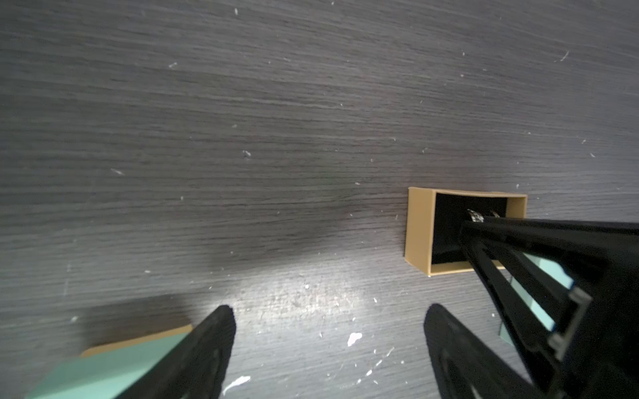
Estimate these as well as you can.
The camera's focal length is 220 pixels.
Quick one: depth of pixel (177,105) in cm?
11.4 cm
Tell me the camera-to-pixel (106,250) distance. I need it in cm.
11.0 cm
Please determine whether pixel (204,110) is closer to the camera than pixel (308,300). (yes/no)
Yes
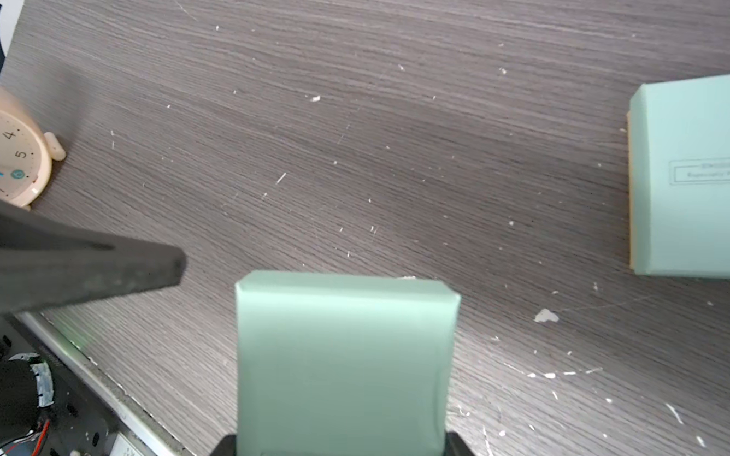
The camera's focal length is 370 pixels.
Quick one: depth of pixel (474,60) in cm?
22.9 cm
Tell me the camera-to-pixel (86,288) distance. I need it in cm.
7.8 cm
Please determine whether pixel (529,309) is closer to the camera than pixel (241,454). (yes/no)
No
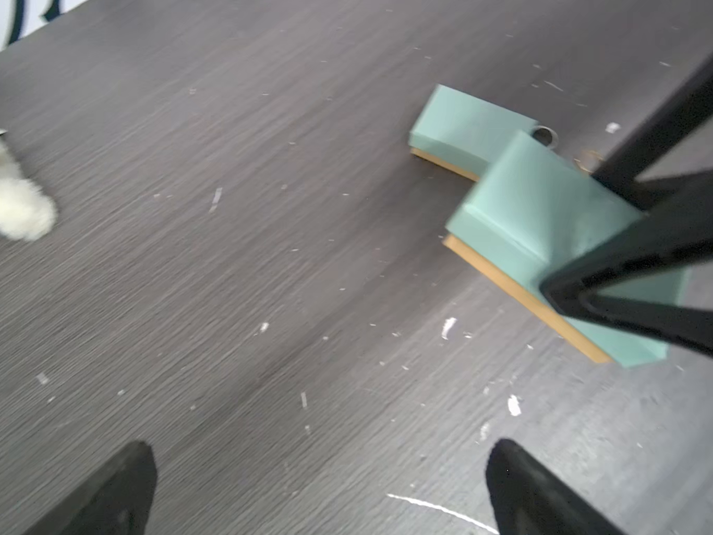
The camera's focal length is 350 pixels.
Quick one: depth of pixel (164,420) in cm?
23.5 cm
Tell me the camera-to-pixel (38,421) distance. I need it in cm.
23.4 cm
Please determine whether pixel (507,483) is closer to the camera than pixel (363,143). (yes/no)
Yes
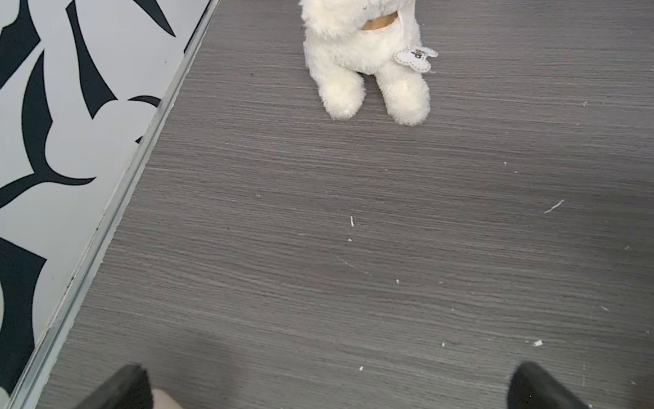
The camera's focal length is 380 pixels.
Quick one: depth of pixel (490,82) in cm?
42.3 cm
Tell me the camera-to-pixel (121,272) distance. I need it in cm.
37.3 cm
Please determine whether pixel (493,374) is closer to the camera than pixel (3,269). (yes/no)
Yes
